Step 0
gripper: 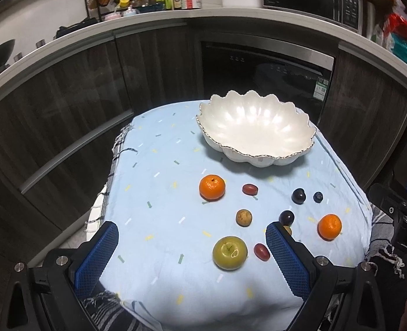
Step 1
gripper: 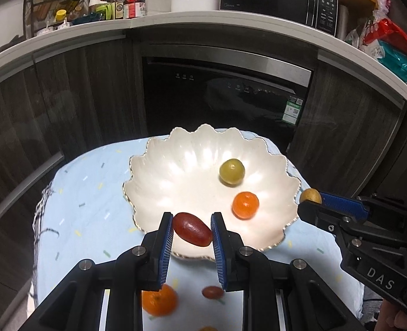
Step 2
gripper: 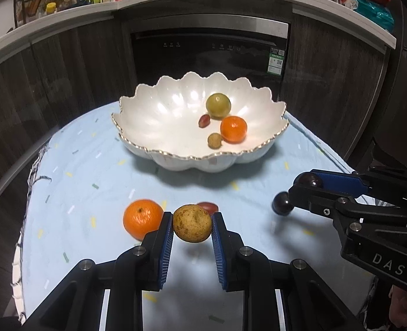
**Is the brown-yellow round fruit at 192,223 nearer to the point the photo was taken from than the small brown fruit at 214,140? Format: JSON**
{"estimate": true}

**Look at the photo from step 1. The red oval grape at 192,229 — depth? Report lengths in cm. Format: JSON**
{"estimate_cm": 10.8}

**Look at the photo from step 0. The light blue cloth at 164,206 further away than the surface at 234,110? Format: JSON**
{"estimate": false}

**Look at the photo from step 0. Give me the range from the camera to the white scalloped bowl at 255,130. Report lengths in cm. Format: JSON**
{"estimate_cm": 45.2}

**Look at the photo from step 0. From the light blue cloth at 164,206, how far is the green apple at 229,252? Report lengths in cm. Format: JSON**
{"estimate_cm": 14.6}

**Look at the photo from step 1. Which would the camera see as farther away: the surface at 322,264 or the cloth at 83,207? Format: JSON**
{"estimate": "cloth at 83,207"}

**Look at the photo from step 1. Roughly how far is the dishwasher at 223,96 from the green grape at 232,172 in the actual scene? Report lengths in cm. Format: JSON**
{"estimate_cm": 32.5}

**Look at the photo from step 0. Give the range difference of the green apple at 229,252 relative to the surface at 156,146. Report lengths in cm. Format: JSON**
{"estimate_cm": -21.3}

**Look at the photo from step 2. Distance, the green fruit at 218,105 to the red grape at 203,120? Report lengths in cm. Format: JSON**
{"estimate_cm": 4.1}

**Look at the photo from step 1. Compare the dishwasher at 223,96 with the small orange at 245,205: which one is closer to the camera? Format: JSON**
{"estimate": "small orange"}

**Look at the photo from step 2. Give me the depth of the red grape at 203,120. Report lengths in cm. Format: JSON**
{"estimate_cm": 31.5}

